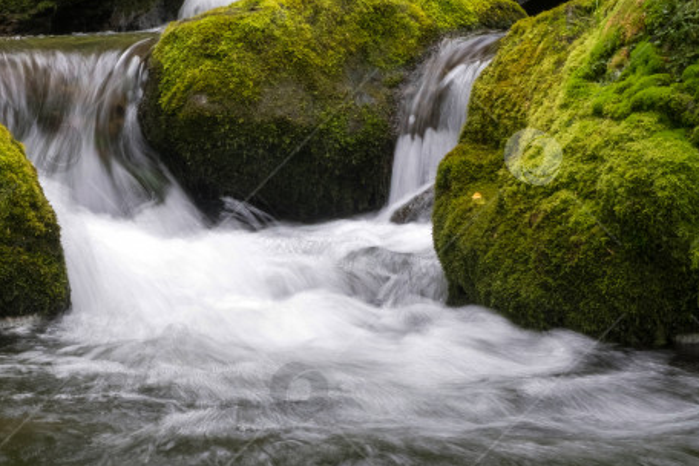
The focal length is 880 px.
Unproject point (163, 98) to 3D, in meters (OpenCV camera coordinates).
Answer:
(-1.39, -1.00, 6.41)

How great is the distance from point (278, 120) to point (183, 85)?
757 millimetres

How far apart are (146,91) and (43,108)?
0.94 meters

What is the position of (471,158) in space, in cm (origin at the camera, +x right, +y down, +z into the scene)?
(71, -44, 525)

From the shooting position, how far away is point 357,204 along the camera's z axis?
660 cm

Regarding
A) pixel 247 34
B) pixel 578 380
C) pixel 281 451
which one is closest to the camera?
pixel 281 451

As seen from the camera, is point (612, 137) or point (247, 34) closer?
point (612, 137)

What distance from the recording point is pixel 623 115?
4512mm

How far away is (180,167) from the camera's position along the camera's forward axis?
6540 mm

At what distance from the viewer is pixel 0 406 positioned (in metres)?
3.47

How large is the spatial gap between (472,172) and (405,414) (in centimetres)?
188

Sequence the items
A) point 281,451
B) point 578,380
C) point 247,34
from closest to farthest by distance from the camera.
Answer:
point 281,451 < point 578,380 < point 247,34

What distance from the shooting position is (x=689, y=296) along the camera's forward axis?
4298 mm

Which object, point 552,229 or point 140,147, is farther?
point 140,147

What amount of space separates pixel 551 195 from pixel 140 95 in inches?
142

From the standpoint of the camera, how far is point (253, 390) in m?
3.89

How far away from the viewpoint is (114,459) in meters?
3.11

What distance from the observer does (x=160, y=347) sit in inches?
177

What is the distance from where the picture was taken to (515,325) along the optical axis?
15.2 ft

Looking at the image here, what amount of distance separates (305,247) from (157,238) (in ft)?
3.51

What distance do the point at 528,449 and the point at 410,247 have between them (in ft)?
8.42

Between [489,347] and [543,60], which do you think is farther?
[543,60]

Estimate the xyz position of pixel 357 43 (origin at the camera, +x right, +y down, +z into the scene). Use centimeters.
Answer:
(6, -146, 670)
